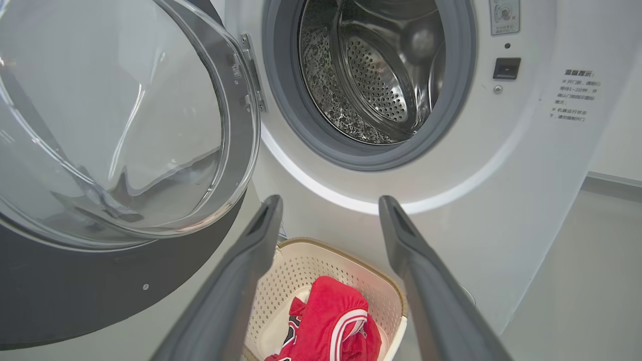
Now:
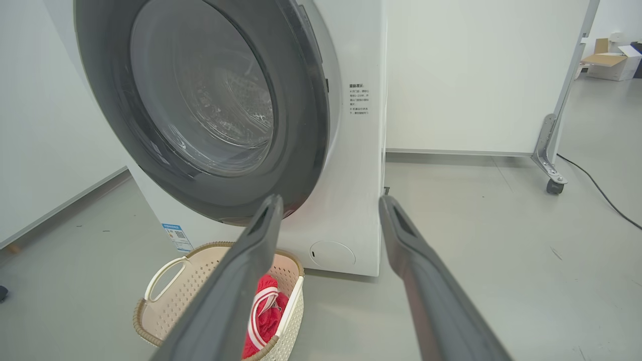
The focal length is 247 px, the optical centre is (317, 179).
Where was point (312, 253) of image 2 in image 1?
hidden
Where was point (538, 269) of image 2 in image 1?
out of view
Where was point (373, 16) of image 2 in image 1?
out of view
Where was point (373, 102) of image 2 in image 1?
[603, 104]
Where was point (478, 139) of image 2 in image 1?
out of view
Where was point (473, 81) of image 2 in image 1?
out of view
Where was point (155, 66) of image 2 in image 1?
[282, 34]
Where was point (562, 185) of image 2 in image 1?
out of view
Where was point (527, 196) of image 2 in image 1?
out of view
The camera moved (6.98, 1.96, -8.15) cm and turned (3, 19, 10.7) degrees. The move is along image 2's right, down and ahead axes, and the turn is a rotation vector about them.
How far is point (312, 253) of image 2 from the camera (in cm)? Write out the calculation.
In image 1: hidden, so can't triangulate
Depth ≈ 54.2 cm
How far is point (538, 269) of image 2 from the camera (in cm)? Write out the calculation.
In image 1: out of view, so can't triangulate
Depth ≈ 54.9 cm
